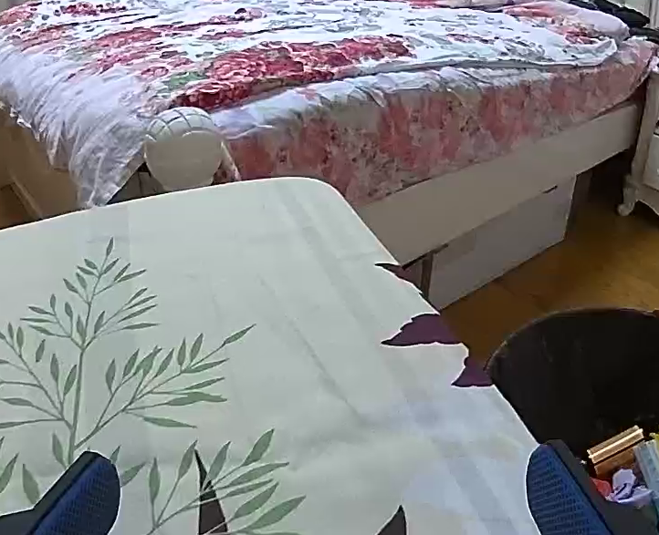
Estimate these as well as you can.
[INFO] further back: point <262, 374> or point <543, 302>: Point <543, 302>.
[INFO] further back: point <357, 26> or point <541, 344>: Point <357, 26>.
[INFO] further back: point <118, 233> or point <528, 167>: Point <528, 167>.
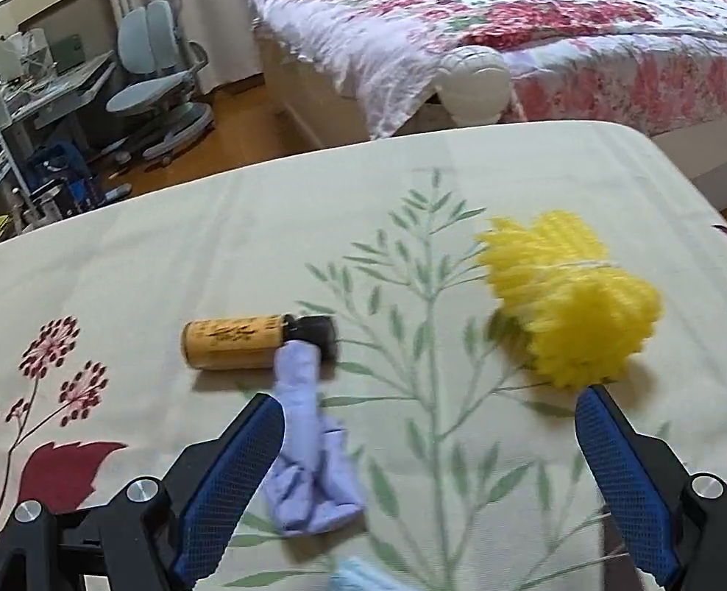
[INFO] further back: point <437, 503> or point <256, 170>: Point <256, 170>.
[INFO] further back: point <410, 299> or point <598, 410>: Point <410, 299>.
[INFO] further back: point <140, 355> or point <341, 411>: Point <140, 355>.
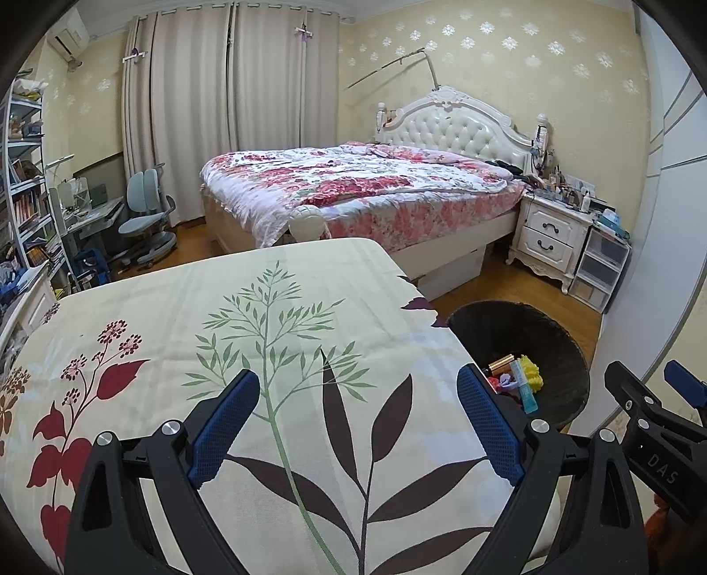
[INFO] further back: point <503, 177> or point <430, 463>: Point <503, 177>.
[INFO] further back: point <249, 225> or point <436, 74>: Point <436, 74>.
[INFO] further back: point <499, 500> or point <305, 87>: Point <305, 87>.
